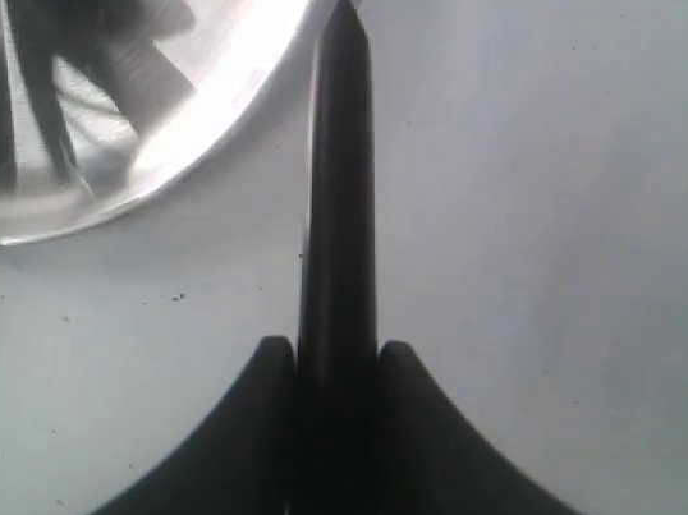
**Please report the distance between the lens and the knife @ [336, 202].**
11 cm

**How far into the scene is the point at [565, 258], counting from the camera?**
21 cm

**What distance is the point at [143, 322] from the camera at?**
24 cm

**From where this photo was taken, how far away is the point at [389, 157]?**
22 cm

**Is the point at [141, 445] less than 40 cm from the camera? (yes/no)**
yes

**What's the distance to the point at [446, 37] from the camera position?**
21 cm

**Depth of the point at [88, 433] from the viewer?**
25 cm

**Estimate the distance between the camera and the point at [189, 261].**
23 cm

